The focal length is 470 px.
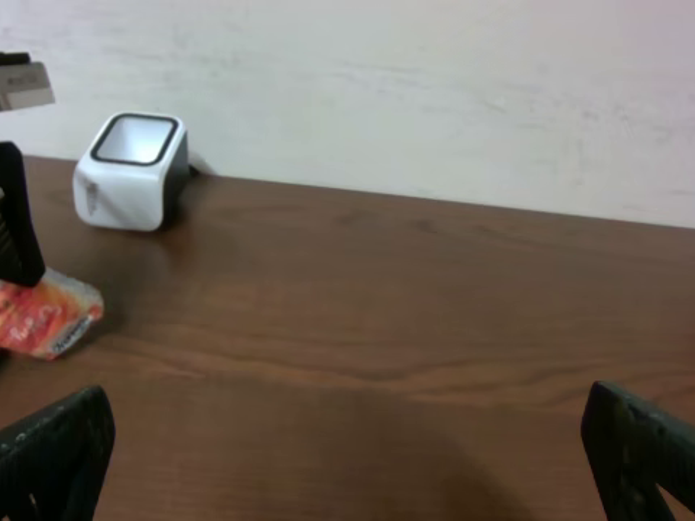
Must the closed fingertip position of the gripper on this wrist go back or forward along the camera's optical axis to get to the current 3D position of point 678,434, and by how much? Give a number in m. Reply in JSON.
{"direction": "back", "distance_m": 0.023}

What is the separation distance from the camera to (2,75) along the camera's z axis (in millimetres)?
239

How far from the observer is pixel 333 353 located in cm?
34.4

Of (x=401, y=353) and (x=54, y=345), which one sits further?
(x=401, y=353)

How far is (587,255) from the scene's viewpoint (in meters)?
0.510

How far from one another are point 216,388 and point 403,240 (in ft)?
0.862

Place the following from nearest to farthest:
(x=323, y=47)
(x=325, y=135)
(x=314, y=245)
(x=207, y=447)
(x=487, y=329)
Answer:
1. (x=207, y=447)
2. (x=487, y=329)
3. (x=314, y=245)
4. (x=323, y=47)
5. (x=325, y=135)

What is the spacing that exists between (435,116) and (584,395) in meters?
0.345

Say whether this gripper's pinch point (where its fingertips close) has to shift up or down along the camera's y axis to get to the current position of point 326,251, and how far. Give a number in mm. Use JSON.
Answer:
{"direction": "up", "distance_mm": 44}

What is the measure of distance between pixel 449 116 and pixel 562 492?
409mm

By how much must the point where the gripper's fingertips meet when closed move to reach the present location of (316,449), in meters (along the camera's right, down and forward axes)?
(-0.017, 0.076, 0.180)

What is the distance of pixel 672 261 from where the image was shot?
1.706ft

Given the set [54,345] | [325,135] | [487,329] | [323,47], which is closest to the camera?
[54,345]

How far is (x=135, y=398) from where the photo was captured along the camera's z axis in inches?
11.51

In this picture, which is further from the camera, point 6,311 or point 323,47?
point 323,47

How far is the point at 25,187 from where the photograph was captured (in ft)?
0.776

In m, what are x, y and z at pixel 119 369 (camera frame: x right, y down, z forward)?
(-0.152, 0.073, 0.311)

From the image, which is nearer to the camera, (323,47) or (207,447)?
(207,447)

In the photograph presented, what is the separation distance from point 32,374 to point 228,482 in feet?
0.511

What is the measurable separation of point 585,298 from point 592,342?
0.065 m

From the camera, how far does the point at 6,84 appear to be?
0.794 feet

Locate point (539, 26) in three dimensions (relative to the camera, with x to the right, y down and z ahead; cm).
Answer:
(20.3, -24.7, 49.5)

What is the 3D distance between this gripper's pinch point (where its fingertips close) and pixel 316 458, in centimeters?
19.2

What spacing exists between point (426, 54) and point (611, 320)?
0.329m

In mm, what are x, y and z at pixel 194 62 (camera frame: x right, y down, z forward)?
(-172, -223, 524)

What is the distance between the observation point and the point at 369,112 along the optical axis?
545 millimetres

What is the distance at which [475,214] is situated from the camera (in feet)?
1.880
